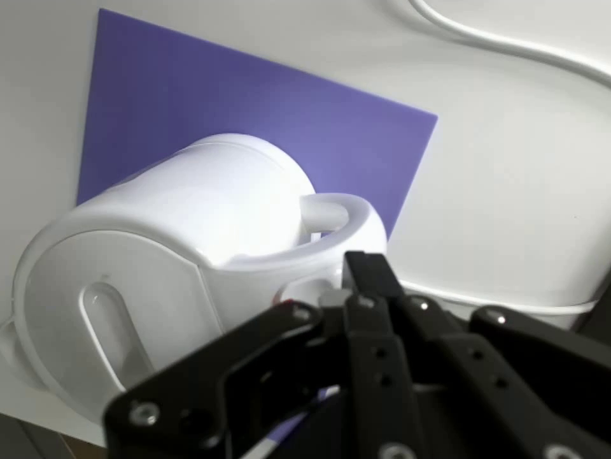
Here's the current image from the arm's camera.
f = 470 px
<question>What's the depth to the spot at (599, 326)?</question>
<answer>From the look of it, the spot at (599, 326) is 13.9 inches from the camera.</answer>
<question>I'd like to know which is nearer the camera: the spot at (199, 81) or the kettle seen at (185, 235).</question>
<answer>Of the spot at (199, 81) and the kettle seen at (185, 235), the lower depth value goes to the kettle seen at (185, 235).</answer>
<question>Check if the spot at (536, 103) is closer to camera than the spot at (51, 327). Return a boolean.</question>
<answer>false</answer>
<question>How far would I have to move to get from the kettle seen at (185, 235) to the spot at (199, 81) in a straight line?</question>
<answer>The direct distance between the kettle seen at (185, 235) and the spot at (199, 81) works out to 7.6 inches.</answer>
